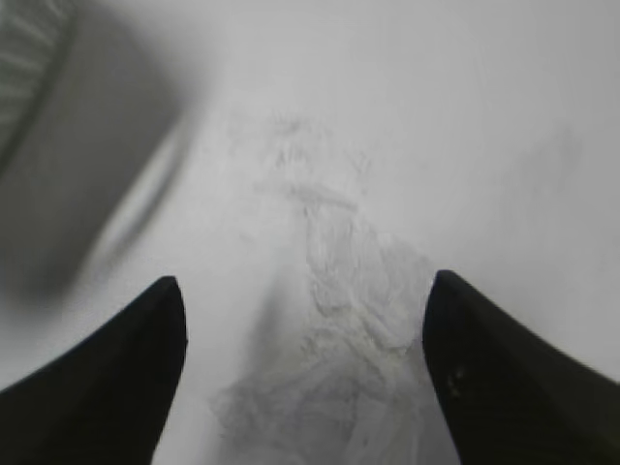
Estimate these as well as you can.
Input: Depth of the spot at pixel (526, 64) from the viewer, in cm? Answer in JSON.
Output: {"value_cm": 20.7}
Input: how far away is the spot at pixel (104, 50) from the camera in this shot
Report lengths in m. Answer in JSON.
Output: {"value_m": 0.211}
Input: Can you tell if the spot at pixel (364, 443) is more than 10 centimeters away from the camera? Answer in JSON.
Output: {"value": true}
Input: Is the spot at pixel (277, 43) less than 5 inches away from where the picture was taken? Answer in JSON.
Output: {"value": false}
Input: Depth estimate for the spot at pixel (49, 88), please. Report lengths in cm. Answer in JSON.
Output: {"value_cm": 21.1}
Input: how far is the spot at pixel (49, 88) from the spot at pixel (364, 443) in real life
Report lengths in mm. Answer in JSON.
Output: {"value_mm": 202}
